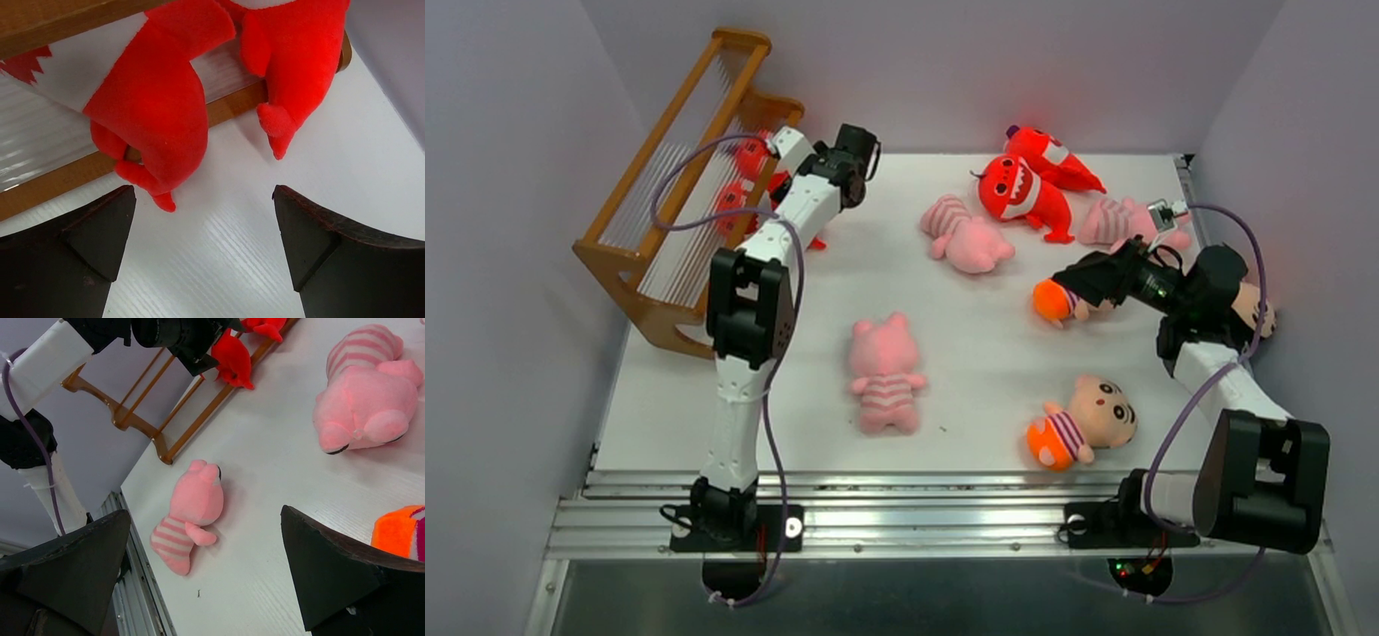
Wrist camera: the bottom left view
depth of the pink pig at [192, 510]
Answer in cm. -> 42.7 cm from the camera.
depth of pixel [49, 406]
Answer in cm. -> 74.1 cm from the camera.
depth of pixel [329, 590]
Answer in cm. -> 8.7 cm from the camera.
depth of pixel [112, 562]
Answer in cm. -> 12.2 cm from the camera.
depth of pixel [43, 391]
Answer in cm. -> 37.4 cm from the camera.
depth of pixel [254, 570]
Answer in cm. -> 36.8 cm from the camera.
